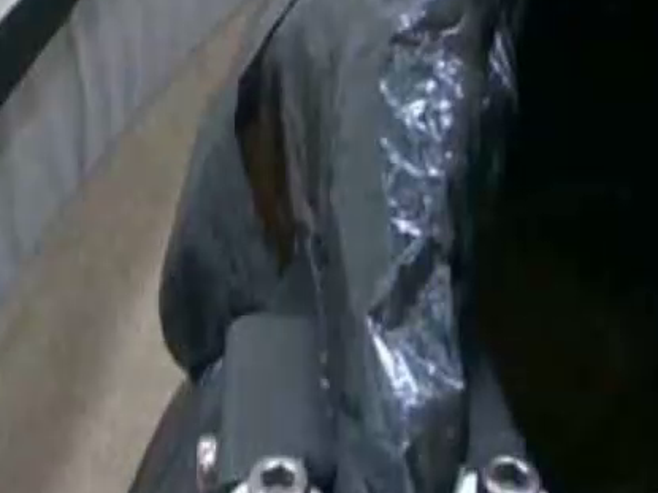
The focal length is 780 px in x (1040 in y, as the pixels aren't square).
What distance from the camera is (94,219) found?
0.707m

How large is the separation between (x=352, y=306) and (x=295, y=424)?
0.014m

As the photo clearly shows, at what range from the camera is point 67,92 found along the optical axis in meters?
0.651

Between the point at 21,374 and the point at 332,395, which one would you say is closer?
the point at 332,395

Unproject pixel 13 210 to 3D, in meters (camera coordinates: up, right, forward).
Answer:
(0.022, -0.257, 0.622)

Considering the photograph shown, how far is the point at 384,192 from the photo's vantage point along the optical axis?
10.2 cm

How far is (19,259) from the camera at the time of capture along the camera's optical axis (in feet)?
2.143

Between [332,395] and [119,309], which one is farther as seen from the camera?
[119,309]

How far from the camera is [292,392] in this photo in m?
0.106

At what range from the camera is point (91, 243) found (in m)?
0.693

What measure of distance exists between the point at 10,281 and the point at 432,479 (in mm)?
620

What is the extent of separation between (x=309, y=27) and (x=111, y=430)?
507mm

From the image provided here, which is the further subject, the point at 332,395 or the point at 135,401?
the point at 135,401

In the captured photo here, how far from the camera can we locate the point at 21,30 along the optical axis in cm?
48.3

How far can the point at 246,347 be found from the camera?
0.366 feet

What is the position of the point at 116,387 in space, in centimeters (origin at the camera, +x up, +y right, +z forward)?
(-8.6, -17.1, 61.5)

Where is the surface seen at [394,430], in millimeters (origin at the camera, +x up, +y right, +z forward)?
(-16, 8, 93)

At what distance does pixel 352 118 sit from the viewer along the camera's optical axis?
0.351ft

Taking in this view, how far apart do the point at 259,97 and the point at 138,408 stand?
0.487 metres

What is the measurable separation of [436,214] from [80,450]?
536 millimetres

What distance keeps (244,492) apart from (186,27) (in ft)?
2.466
